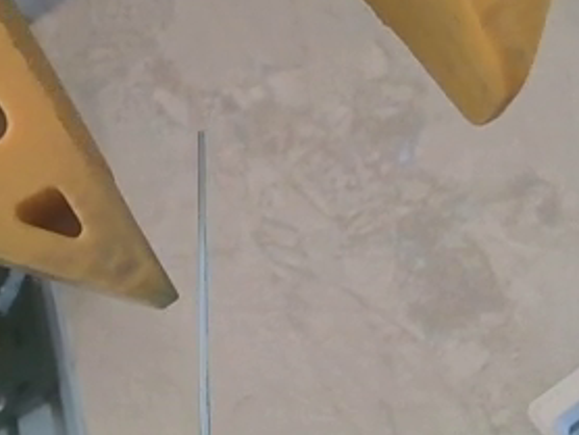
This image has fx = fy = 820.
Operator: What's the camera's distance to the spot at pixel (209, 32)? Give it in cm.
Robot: 55.4 cm, roughly.
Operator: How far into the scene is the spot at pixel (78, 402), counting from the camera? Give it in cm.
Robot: The depth is 43.2 cm.
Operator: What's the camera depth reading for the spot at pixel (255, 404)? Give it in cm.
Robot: That's 38.7 cm.
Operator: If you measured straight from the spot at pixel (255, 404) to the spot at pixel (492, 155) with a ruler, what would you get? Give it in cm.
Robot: Around 16.5 cm.
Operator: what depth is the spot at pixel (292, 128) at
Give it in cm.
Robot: 47.1 cm, roughly.
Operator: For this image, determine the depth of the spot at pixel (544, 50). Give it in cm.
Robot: I'd estimate 42.5 cm.
